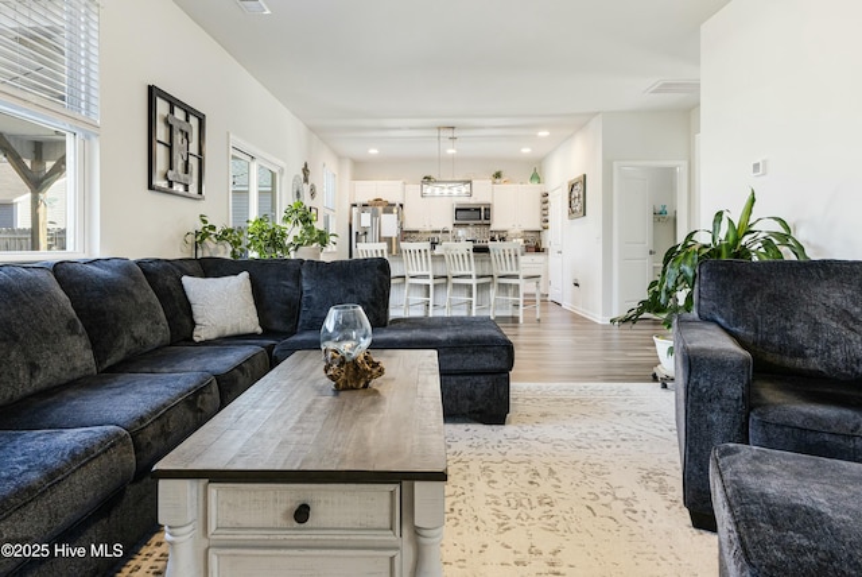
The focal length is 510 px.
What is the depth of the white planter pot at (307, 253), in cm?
625.4
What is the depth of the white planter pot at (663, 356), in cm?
350.8
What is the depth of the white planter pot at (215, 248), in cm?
424.2
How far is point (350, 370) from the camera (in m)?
1.66
